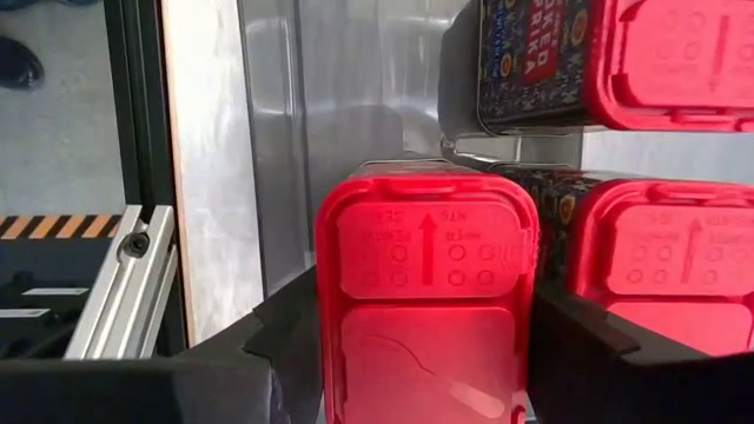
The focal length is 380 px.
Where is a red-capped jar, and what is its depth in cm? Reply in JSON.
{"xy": [648, 251], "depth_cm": 8.8}
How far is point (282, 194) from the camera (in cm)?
16.1
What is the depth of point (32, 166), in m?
0.939
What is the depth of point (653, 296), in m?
0.091
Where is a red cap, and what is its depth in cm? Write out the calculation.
Location: (428, 234)
Opposite edges: (319, 293), (530, 293)
Size in the image = 530 - 319 = 211 px
True size: about 4.4 cm
Distance = focal length * true size / size in the image = 380 * 4.4 / 211 = 7.9 cm
